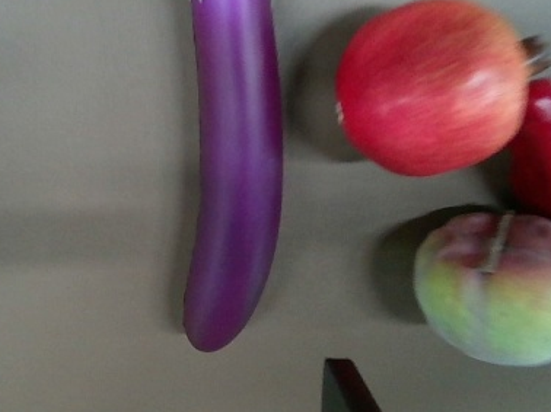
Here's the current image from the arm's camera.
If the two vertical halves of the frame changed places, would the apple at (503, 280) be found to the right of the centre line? no
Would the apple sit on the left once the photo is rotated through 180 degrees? yes
